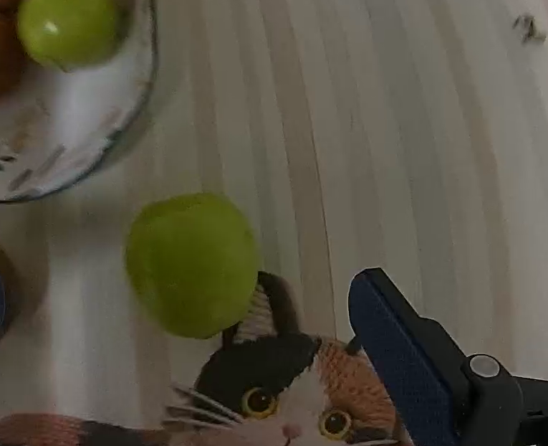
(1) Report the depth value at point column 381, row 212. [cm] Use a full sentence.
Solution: From the viewpoint of this photo, point column 381, row 212 is 20.9 cm away.
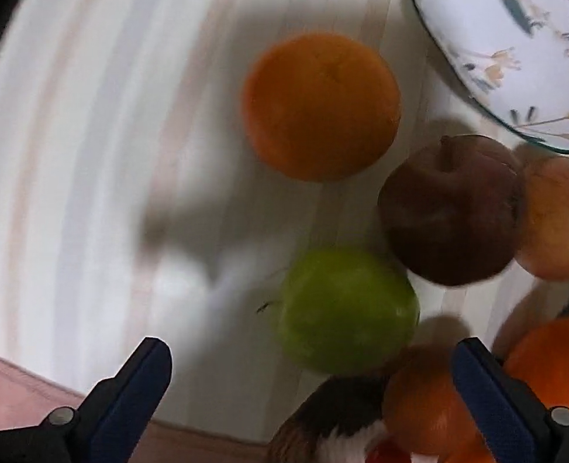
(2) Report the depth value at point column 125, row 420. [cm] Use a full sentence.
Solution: From the viewpoint of this photo, point column 125, row 420 is 7.7 cm away.
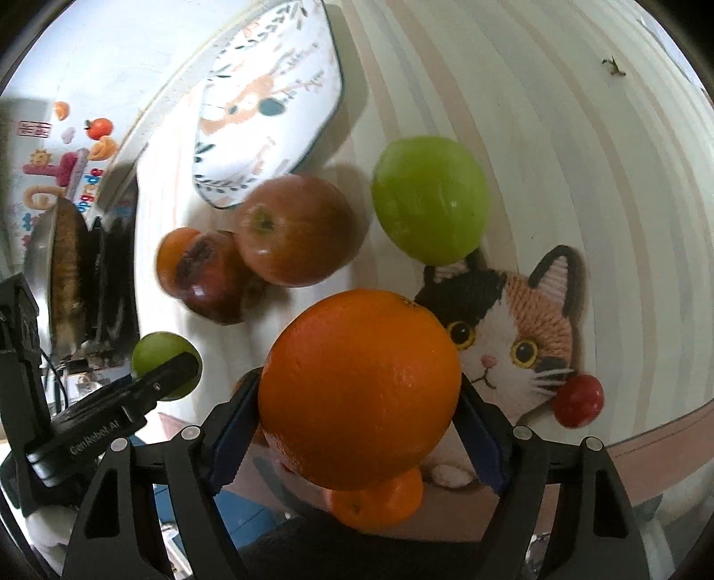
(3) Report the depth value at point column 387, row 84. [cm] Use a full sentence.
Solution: From the viewpoint of this photo, point column 387, row 84 is 15.0 cm away.
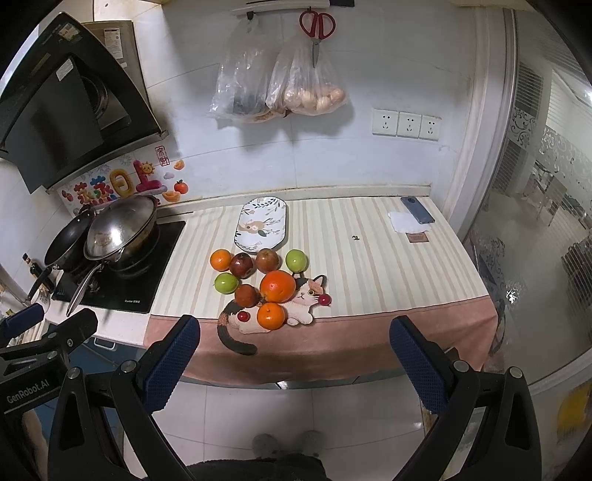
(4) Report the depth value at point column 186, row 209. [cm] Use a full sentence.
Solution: From the viewpoint of this photo, point column 186, row 209 is 84.2 cm away.
